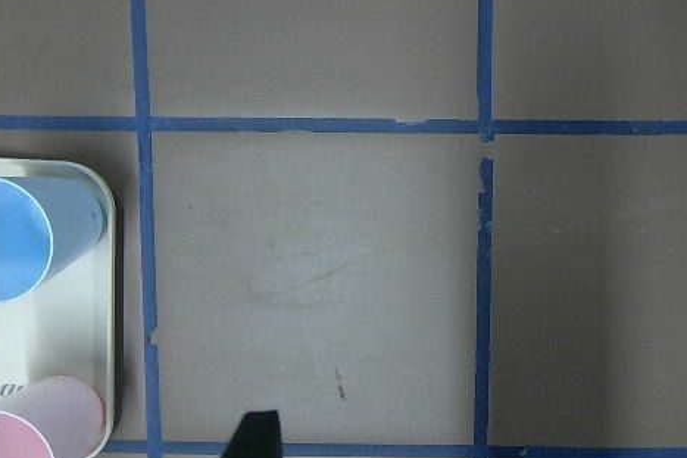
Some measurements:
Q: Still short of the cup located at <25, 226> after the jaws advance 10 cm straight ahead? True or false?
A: True.
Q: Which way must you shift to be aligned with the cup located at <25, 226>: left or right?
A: Left.
